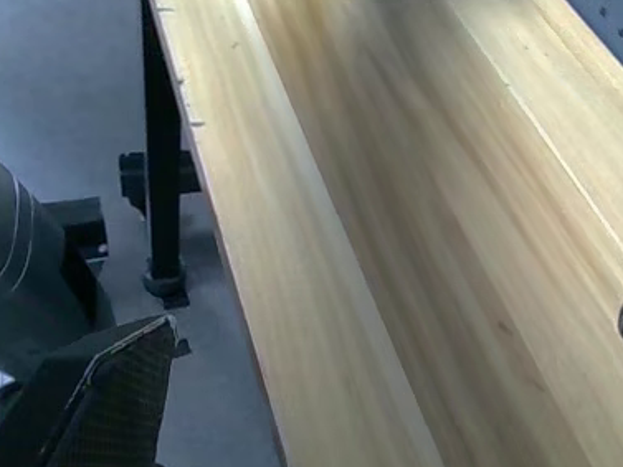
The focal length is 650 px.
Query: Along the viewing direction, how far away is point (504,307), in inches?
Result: 11.0 inches.
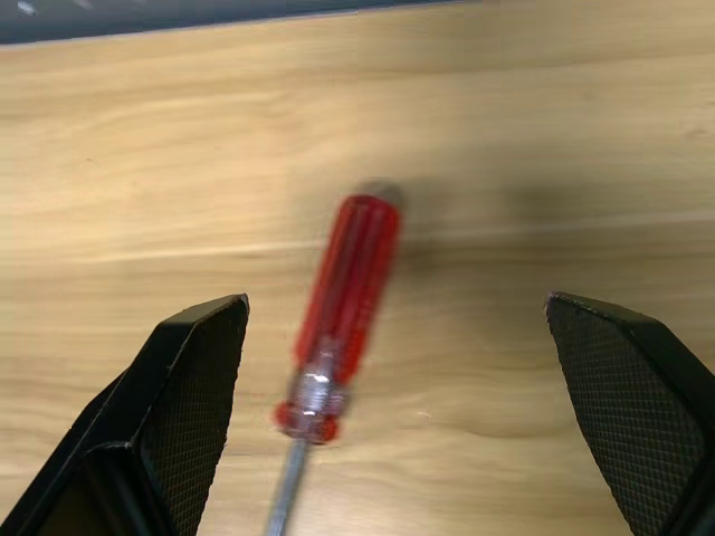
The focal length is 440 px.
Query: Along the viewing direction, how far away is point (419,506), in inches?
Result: 6.1 inches.
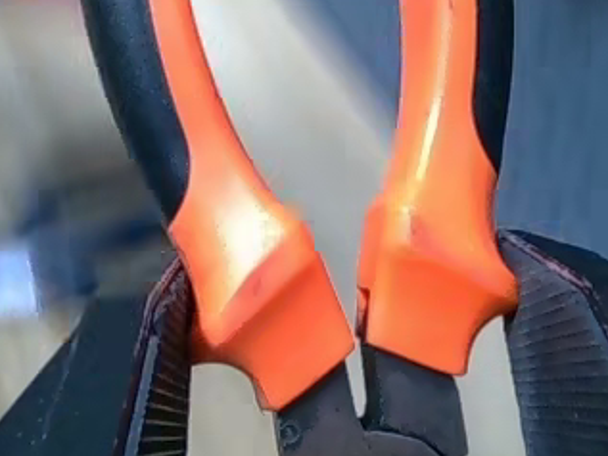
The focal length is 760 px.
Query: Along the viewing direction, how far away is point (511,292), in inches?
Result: 3.7 inches.
